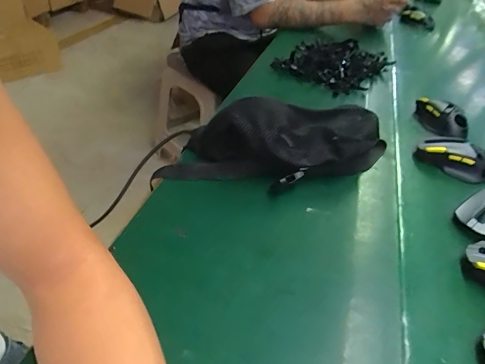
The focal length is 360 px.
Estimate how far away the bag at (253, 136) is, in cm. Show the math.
Endpoints: (159, 168), (381, 156)
Actual size ≈ 30.7 cm
Apparent size = √((381 − 159)² + (168 − 156)²) = 222 px
Distance = focal length × actual size ÷ apparent size = 360 × 30.7 ÷ 222 = 49.8 cm
